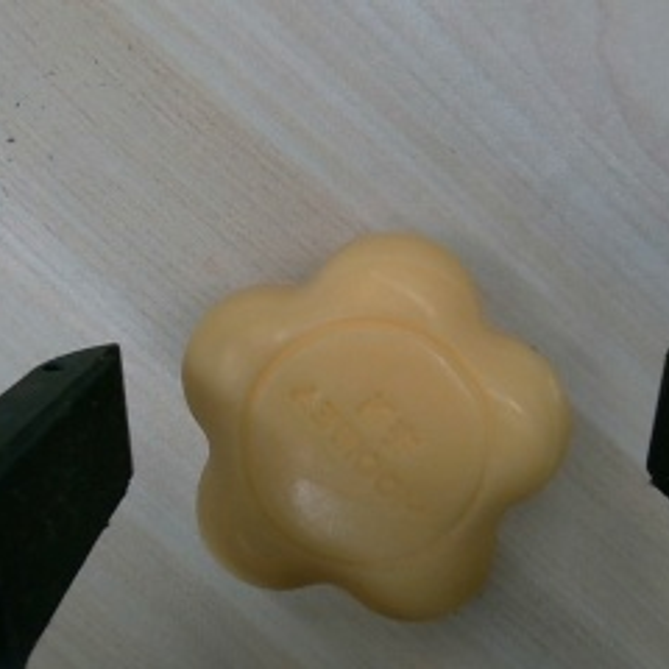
The span of the soap from edge to edge is 5.8 centimetres.
The depth of the soap is 9.4 centimetres.
